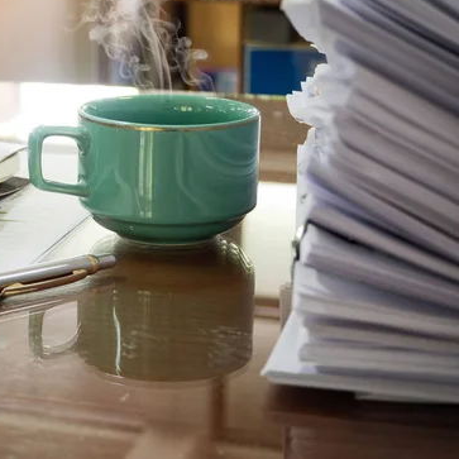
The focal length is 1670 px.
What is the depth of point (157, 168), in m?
0.767
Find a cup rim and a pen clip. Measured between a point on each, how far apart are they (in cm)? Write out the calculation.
Cup rim: at (168, 128), depth ≈ 76.3 cm
Pen clip: at (44, 283), depth ≈ 74.3 cm
Difference in the image plane ≈ 8.9 cm
Depth difference = 76.3 - 74.3 = 2.0 cm
Distance = sqrt(difference in the image plane^2 + depth difference^2) = sqrt(8.9^2 + 2.0^2) = 9.1 cm
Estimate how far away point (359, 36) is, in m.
0.631
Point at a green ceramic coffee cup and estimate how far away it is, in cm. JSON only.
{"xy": [162, 163], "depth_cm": 76.6}
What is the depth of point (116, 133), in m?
0.775
